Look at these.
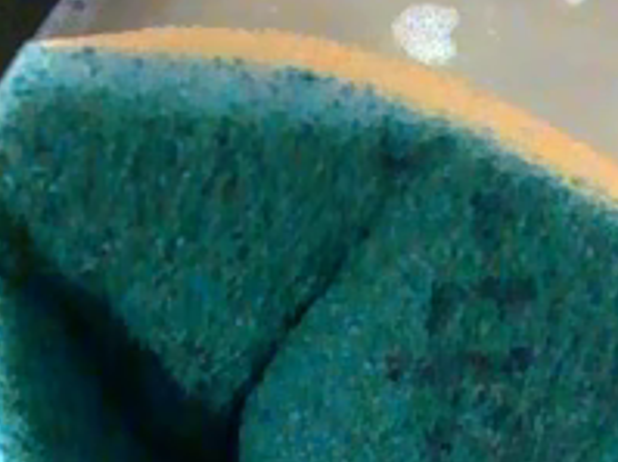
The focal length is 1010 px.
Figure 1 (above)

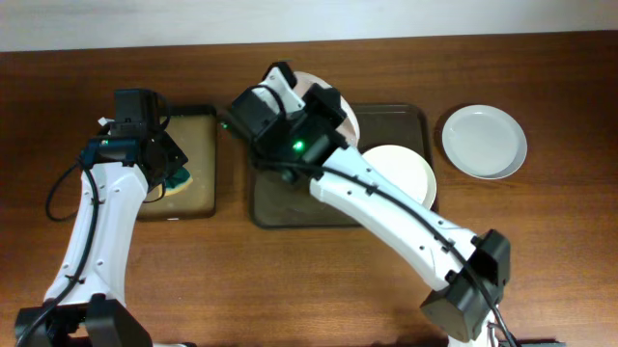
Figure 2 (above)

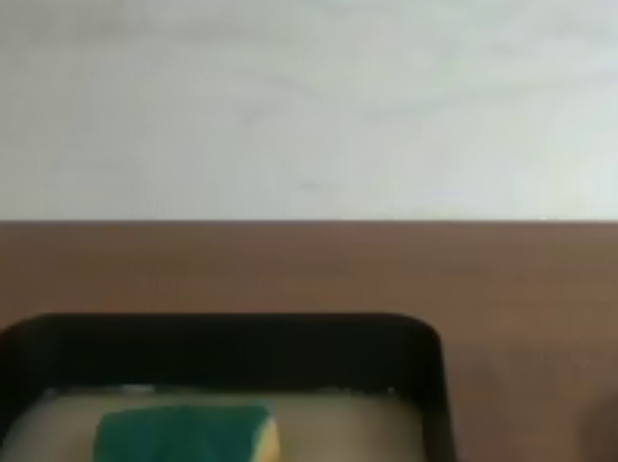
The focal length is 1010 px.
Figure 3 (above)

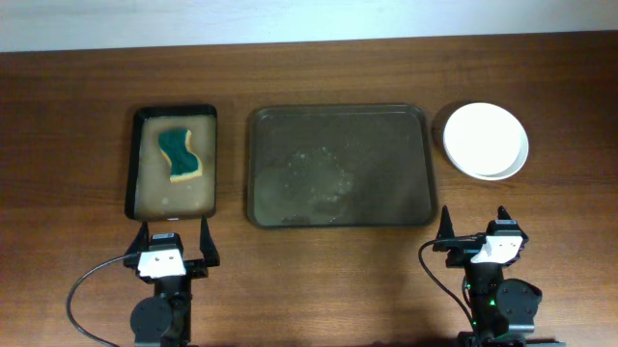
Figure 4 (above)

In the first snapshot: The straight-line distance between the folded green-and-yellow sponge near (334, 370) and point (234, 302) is 0.01 m.
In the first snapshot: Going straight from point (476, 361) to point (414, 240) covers 0.01 m.
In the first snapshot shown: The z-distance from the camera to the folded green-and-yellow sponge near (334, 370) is 0.07 m.
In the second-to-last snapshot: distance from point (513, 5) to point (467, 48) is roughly 0.03 m
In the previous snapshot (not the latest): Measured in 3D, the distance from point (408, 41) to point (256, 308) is 0.18 m.
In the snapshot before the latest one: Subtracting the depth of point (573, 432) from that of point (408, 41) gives 0.17 m.
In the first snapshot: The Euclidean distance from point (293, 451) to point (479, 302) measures 0.02 m.
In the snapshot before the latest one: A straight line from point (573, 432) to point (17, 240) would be 0.36 m long.
